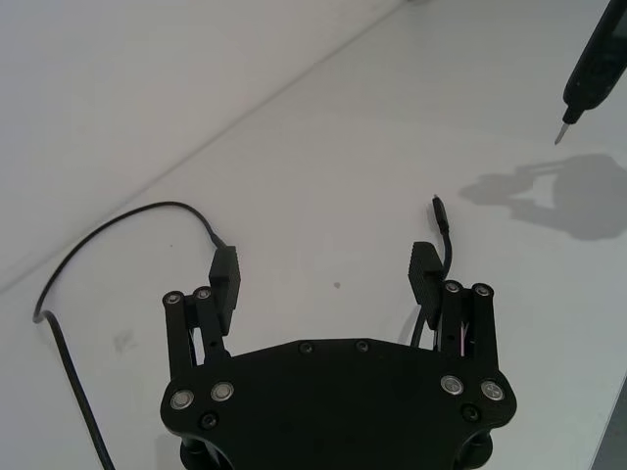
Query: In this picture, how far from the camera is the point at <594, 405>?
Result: 20.0 cm
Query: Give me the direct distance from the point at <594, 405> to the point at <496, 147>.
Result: 22.7 cm
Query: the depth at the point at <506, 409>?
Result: 9.5 cm
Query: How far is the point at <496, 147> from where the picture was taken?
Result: 34.9 cm
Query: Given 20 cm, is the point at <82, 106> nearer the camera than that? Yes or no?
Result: no
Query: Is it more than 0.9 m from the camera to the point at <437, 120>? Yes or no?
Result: no
